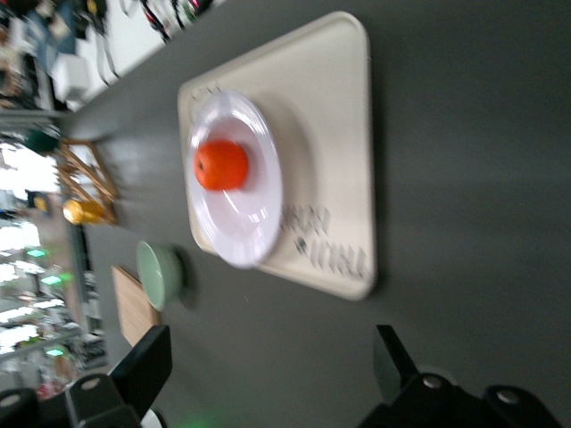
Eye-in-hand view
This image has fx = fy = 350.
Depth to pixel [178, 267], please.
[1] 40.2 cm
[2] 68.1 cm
[2] 68.1 cm
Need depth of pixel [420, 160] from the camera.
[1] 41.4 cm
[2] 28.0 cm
[2] 28.0 cm
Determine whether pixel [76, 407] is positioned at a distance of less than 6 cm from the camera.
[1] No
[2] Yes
[1] No
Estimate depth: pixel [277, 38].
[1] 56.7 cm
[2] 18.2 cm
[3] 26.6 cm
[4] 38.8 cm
[4] 38.8 cm
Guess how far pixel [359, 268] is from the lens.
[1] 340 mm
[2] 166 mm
[1] 340 mm
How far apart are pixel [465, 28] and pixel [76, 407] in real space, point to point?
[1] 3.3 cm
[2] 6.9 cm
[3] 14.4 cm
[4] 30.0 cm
[4] 30.0 cm
